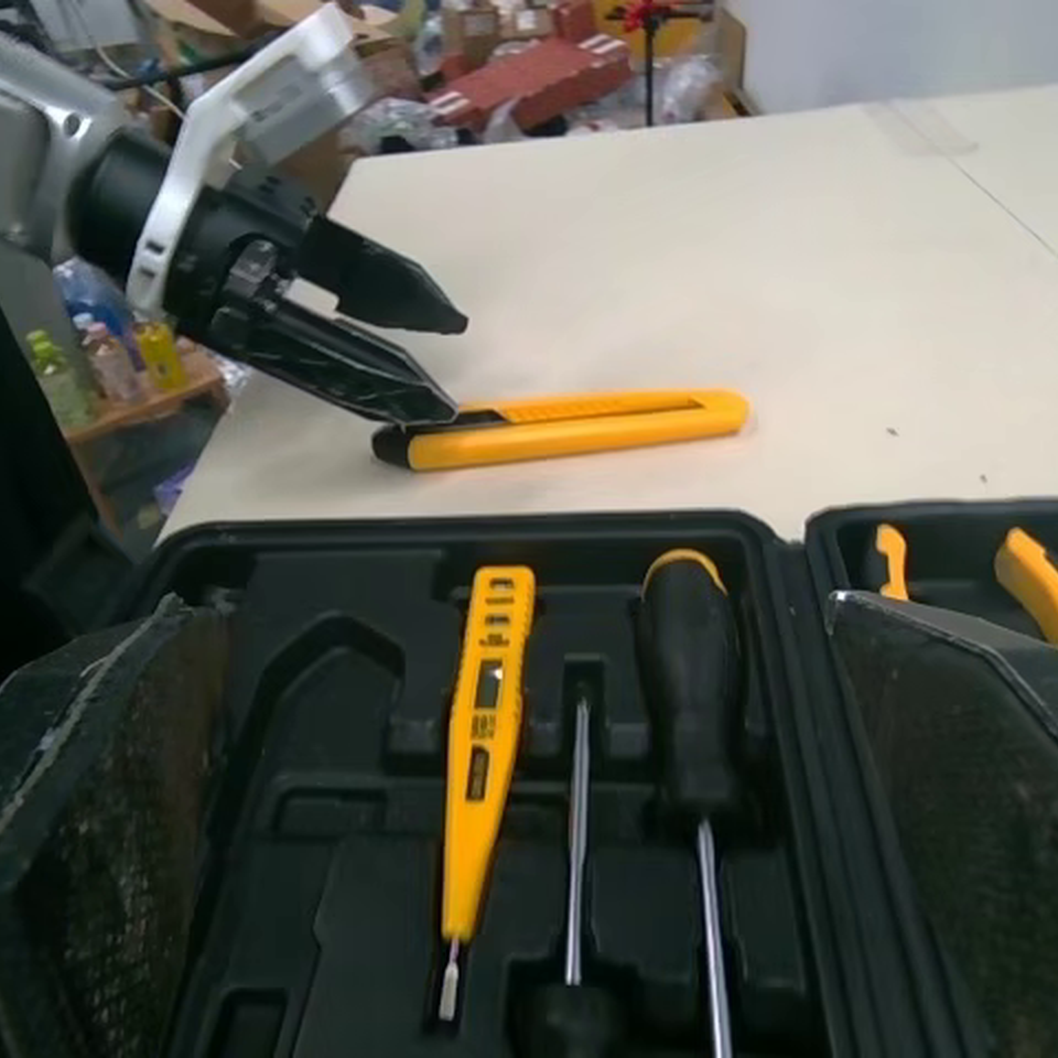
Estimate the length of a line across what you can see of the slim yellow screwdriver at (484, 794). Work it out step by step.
Actual size ≈ 1.4 cm
Edges: (447, 789), (506, 797)
Size in the image = sqrt((506 - 447)^2 + (797 - 789)^2) = 60 px
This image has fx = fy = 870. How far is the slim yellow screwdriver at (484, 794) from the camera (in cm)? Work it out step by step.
Distance = focal length * actual size / size in the image = 870 * 1.4 / 60 = 20.3 cm
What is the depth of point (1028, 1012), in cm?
6.7
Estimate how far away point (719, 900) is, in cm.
17.3
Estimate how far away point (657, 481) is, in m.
0.29
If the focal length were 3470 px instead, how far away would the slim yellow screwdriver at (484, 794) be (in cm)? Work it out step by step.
Distance = focal length * actual size / size in the image = 3470 * 1.4 / 60 = 81.0 cm
